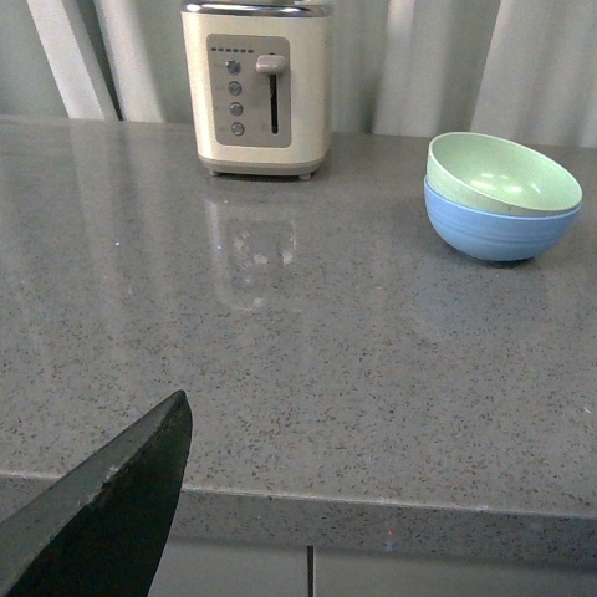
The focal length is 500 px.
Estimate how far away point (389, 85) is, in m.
0.75
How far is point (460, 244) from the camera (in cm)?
41.3
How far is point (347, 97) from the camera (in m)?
0.78
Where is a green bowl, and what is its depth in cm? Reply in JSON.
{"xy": [486, 173], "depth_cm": 48.1}
